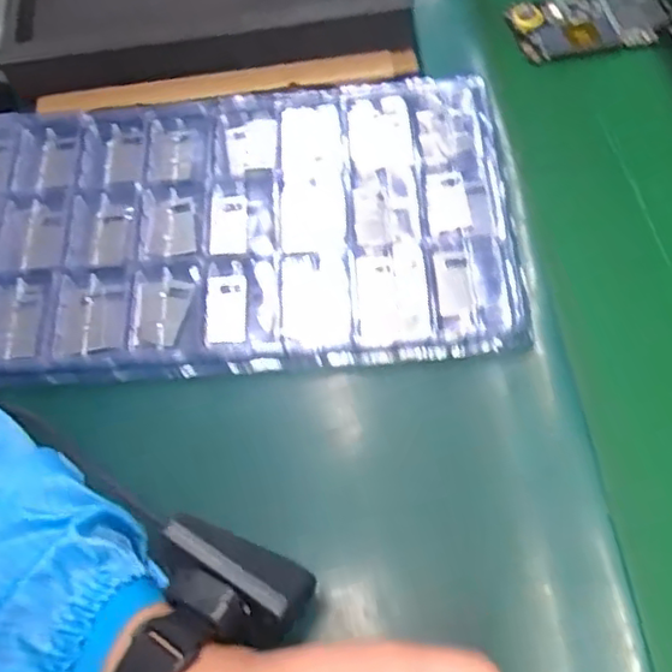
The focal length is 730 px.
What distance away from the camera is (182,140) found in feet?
1.713

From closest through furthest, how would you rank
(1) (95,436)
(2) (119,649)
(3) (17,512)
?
(2) (119,649)
(3) (17,512)
(1) (95,436)

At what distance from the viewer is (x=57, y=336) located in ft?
1.461

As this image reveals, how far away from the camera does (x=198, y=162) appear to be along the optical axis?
504mm

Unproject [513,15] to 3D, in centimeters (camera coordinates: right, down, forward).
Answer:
(13.8, -24.9, 56.1)

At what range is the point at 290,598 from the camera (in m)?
0.317

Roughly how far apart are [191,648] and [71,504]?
0.094 metres

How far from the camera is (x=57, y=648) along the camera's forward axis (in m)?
0.305

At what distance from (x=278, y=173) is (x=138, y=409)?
0.177 metres

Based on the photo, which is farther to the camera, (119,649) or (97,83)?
(97,83)

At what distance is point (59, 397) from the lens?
443 millimetres

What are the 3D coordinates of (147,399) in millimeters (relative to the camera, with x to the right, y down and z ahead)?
(-116, 39, 446)

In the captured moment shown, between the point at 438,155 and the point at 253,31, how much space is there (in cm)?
16.0

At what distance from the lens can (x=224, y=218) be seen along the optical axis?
478 millimetres

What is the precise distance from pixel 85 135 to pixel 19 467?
28.5cm

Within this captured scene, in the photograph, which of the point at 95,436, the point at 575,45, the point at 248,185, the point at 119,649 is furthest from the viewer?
the point at 575,45

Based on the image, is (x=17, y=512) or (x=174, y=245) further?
(x=174, y=245)

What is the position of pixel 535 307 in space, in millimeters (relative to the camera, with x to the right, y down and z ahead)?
(119, -17, 433)

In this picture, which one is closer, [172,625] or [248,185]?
[172,625]

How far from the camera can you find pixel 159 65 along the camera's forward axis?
1.750ft

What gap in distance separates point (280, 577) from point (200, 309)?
188 millimetres

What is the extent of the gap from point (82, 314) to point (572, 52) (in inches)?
15.99

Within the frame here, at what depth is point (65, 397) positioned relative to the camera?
44.3 cm
